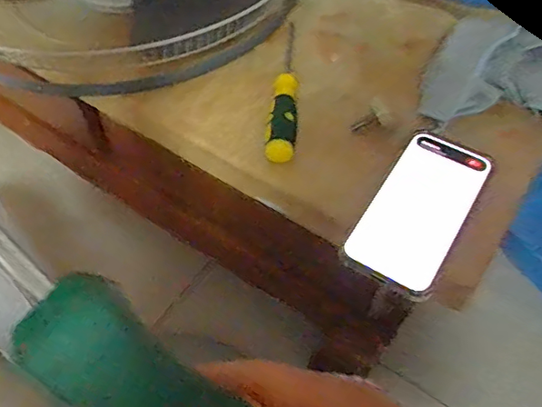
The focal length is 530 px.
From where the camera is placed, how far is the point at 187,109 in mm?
500

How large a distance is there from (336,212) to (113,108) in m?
0.250

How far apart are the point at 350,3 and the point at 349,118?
0.178 m

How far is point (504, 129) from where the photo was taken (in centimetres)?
48.8

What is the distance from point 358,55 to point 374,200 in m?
0.189

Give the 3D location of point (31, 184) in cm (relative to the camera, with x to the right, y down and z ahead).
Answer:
(-41.6, -3.2, 90.8)

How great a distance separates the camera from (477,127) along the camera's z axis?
49.3cm

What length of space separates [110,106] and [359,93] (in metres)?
0.244

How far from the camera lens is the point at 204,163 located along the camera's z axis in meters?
0.495

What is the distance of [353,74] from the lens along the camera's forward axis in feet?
1.743

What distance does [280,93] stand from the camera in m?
0.490

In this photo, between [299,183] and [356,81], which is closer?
[299,183]

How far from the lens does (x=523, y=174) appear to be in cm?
46.3

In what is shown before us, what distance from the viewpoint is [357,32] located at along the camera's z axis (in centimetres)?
57.2

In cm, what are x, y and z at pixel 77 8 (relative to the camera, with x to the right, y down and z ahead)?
(-22.3, -22.4, 60.5)

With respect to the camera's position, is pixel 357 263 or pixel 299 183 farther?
pixel 299 183

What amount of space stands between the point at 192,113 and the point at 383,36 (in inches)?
8.79

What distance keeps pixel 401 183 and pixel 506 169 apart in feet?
0.330

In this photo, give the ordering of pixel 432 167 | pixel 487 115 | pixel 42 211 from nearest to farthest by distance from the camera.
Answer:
pixel 432 167 → pixel 487 115 → pixel 42 211

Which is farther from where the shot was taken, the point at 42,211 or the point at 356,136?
the point at 42,211

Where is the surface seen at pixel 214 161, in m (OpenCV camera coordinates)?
(-0.051, -0.038, 0.485)

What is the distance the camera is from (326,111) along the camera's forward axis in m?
0.501

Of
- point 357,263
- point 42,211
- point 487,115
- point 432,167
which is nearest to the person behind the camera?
point 357,263
